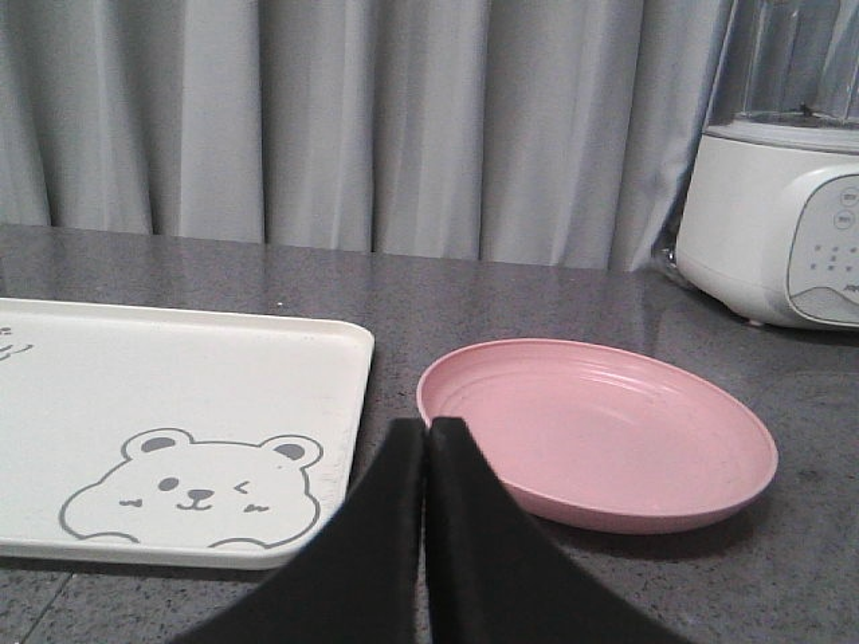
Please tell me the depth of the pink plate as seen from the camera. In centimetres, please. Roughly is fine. Roughly 39 cm from the viewpoint.
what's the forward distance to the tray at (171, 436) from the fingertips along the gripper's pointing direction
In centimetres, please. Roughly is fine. About 22 cm, forward only.
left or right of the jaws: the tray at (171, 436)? I'd say left.
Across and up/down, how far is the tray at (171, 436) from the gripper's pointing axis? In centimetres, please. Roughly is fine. You'd move 14 cm left and 13 cm down.
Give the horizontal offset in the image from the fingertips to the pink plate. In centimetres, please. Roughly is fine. It's 11 cm right.
